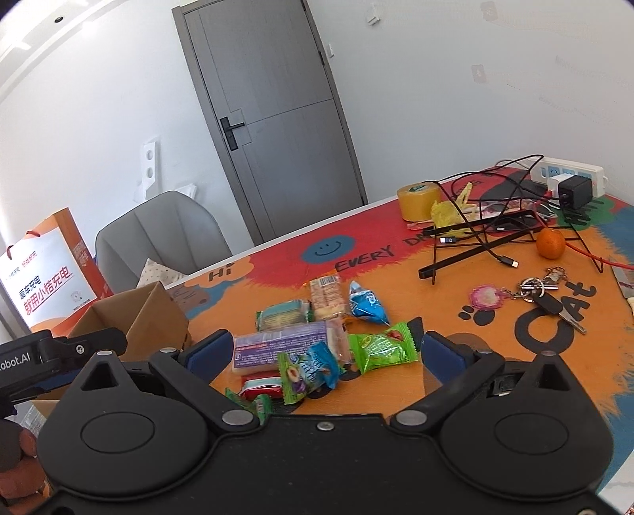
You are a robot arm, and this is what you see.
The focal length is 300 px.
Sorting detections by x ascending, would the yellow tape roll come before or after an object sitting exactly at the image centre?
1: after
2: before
1: after
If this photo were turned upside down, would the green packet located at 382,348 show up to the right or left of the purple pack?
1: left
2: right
1: left
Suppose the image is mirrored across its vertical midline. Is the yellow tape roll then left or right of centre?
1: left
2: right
1: left
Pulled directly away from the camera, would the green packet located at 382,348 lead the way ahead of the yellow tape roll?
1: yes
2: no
2: no
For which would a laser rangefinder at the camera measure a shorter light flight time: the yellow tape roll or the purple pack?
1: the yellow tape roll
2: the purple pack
2: the purple pack
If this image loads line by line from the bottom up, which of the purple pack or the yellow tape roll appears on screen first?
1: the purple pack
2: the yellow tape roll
1: the purple pack
